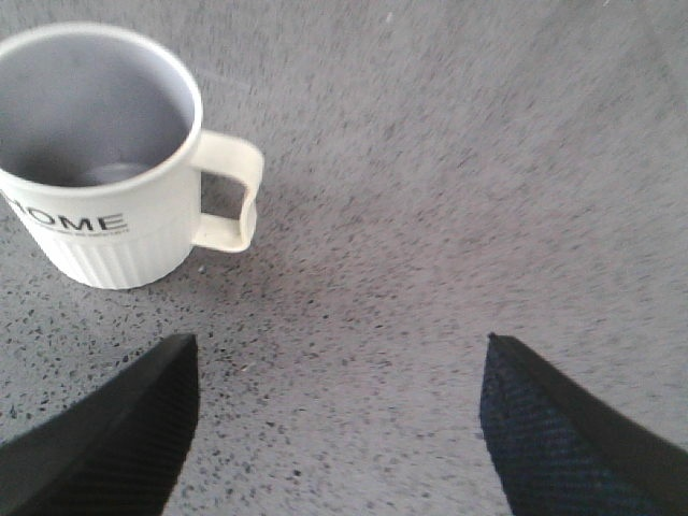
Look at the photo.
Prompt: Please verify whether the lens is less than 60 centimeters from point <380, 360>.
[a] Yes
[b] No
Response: a

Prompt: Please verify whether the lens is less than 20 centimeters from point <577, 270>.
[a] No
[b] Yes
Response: a

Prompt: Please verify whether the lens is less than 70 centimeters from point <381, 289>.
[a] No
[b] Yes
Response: b

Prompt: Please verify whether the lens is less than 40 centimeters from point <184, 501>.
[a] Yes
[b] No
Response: a

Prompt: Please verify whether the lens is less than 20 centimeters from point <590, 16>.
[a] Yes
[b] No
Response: b

